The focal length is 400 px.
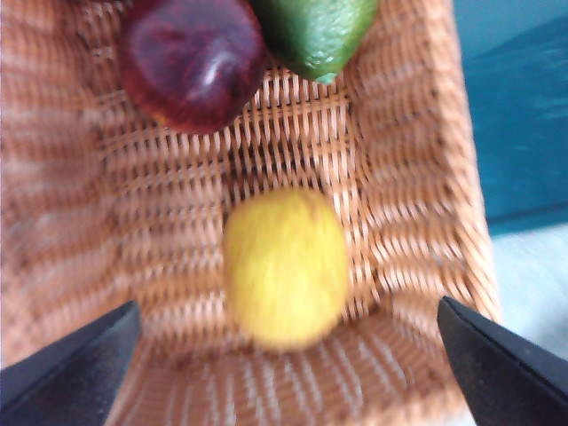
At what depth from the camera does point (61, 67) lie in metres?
0.186

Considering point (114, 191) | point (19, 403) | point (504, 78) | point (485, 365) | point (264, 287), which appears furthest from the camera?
point (504, 78)

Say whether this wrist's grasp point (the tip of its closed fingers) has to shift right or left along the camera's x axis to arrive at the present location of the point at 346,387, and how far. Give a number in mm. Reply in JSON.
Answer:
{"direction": "right", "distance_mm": 24}

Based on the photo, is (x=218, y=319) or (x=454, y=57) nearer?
(x=454, y=57)

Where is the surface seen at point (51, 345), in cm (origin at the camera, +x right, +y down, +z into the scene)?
(-5.6, 3.1, 9.4)

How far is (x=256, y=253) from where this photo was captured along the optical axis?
16.9 cm

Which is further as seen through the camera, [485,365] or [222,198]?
[222,198]

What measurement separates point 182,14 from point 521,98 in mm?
201

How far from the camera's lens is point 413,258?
7.77 inches

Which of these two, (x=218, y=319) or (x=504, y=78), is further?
(x=504, y=78)

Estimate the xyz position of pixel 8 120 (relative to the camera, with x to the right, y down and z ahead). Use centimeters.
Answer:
(-10.9, -3.6, 15.6)

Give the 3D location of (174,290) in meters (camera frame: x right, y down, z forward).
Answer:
(-0.060, 0.040, 0.209)

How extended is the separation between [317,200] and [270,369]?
0.089 meters

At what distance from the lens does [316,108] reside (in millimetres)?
216

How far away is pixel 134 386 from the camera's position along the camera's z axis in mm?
192

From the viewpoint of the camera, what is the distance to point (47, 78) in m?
0.178

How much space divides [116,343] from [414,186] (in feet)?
0.460

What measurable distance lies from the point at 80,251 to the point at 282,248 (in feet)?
0.301

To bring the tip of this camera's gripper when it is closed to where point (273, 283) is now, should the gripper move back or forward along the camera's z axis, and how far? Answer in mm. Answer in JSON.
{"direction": "forward", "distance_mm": 43}

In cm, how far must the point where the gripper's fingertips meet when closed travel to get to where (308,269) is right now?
4.6

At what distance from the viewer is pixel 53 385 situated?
85 mm

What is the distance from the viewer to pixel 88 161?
0.193 m

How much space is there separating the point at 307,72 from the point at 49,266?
138 mm

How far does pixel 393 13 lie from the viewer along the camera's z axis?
0.594 ft

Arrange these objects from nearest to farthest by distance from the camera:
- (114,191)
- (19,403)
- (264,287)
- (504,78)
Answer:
1. (19,403)
2. (264,287)
3. (114,191)
4. (504,78)

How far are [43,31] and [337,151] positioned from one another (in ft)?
0.488

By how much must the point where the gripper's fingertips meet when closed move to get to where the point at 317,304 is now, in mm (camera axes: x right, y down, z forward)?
(10, 9, 48)
